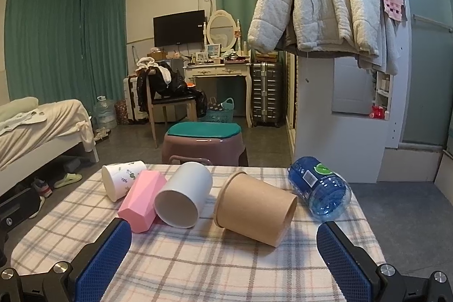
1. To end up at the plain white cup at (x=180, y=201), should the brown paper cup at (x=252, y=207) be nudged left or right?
Left.
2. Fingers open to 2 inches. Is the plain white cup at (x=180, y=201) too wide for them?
Yes.
